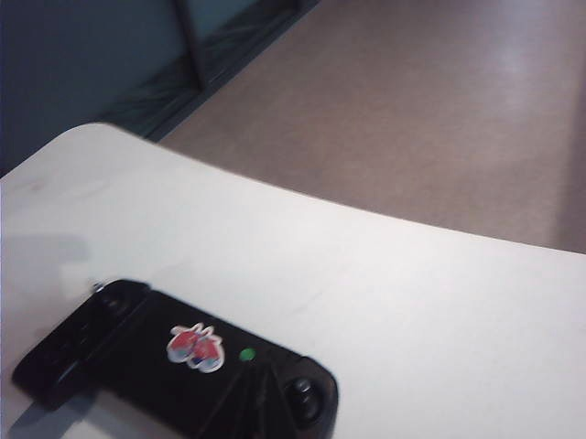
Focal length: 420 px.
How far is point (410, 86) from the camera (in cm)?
184.5
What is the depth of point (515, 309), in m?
0.331
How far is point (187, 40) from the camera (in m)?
1.699
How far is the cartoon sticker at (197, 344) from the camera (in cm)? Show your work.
True span ~ 3.3 cm
Endpoints: (190, 367), (204, 325)
Span in the image = sqrt((204 - 190)**2 + (367 - 325)**2) = 44 px
Depth = focal length * true span / span in the image = 420 * 3.3 / 44 = 31.5 cm
